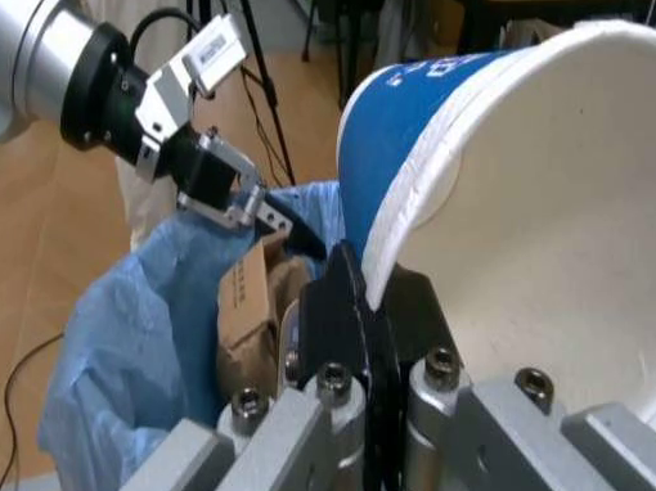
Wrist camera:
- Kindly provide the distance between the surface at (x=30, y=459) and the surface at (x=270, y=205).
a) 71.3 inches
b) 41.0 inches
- b) 41.0 inches
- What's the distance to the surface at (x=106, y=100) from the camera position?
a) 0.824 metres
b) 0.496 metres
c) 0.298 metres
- c) 0.298 metres
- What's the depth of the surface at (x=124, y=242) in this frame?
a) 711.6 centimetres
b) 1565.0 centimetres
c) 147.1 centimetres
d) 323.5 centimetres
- c) 147.1 centimetres
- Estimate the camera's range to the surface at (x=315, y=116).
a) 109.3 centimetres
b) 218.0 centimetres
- b) 218.0 centimetres
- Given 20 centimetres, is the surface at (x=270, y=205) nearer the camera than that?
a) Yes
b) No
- b) No
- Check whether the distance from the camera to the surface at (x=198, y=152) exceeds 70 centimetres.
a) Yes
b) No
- b) No
